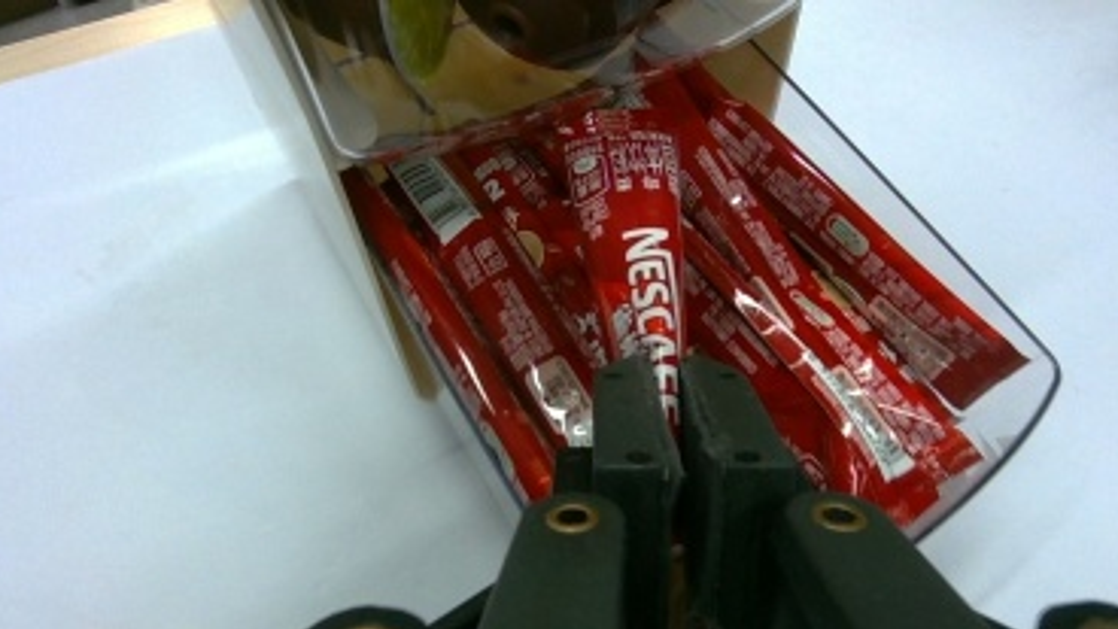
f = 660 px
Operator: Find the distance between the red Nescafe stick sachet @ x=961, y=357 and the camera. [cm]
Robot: about 16.2 cm
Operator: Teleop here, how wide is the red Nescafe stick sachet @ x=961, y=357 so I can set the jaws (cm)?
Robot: about 1.8 cm
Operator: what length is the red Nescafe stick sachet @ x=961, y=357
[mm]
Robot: about 116 mm
